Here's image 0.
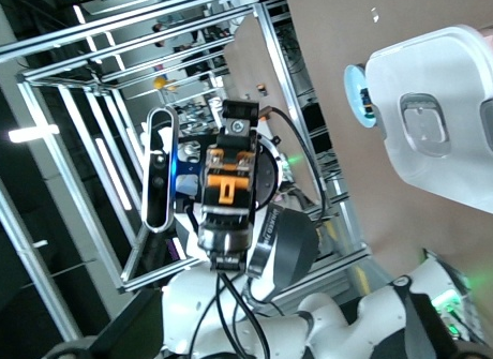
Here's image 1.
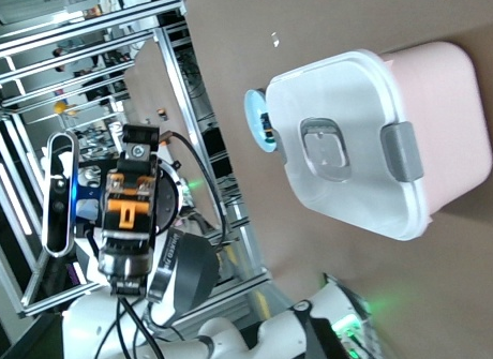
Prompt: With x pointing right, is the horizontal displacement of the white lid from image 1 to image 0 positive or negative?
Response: positive

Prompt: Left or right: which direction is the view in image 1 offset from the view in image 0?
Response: right

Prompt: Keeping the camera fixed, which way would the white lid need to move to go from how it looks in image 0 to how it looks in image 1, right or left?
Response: left

